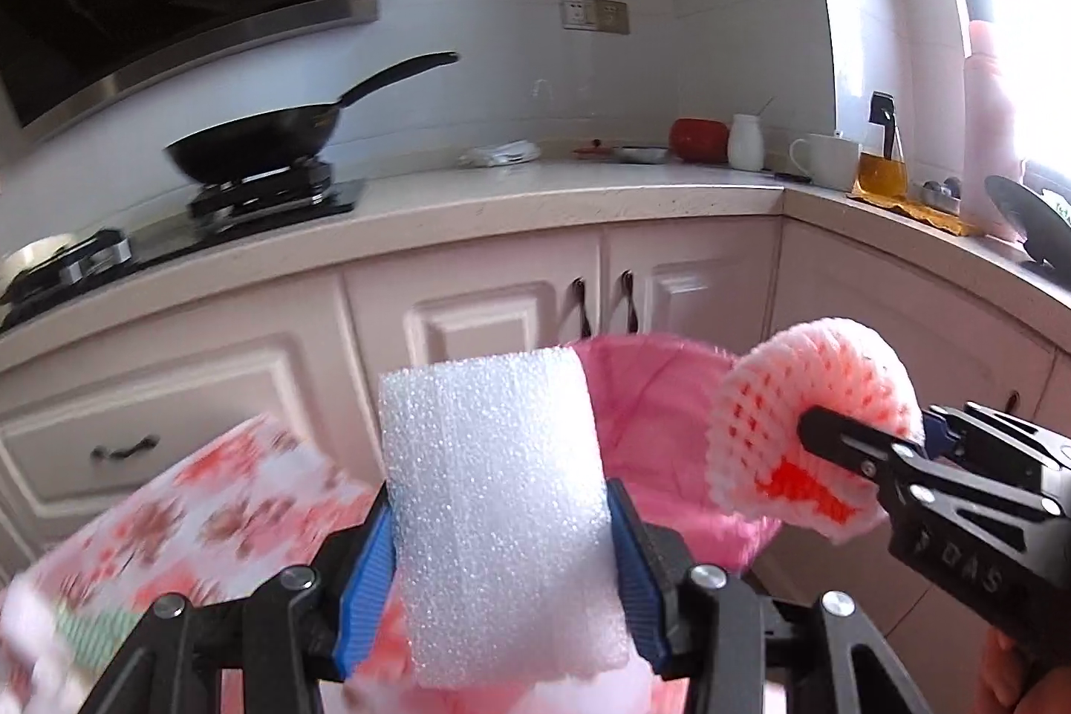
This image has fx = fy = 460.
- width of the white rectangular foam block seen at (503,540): 5 cm
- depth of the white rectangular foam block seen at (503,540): 10 cm
